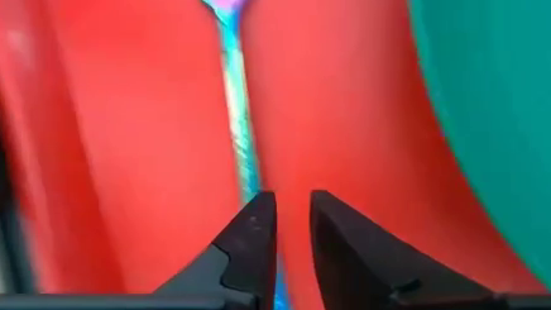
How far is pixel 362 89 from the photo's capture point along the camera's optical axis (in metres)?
0.146

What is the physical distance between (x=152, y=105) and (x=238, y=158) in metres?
0.041

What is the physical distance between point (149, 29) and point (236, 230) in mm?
108

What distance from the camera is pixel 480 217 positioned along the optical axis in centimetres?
14.3

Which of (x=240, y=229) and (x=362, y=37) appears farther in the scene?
(x=362, y=37)

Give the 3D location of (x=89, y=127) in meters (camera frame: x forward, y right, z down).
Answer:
(0.160, -0.075, -0.011)

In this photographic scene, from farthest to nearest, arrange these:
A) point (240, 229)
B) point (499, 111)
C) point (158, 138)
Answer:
1. point (158, 138)
2. point (499, 111)
3. point (240, 229)

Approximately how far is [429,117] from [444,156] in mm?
14

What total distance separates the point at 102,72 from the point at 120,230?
2.50 inches

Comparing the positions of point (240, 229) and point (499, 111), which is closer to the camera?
point (240, 229)

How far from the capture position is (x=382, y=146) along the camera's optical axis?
0.146 m

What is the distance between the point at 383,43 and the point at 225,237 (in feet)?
0.324

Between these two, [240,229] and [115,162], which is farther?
[115,162]

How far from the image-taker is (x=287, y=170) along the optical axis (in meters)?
0.151

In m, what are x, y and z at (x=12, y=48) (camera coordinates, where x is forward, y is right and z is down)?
(0.144, -0.098, -0.039)

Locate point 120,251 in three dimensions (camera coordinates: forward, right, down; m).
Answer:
(0.160, -0.062, 0.038)

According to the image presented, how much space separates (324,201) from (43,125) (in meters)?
0.115

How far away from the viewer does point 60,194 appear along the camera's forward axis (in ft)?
0.490

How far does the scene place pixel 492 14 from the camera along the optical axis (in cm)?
13.4

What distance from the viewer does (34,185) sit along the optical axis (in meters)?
0.145

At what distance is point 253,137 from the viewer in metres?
0.152

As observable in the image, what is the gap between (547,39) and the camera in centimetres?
13.6

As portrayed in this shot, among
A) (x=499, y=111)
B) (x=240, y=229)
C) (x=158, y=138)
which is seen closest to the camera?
(x=240, y=229)
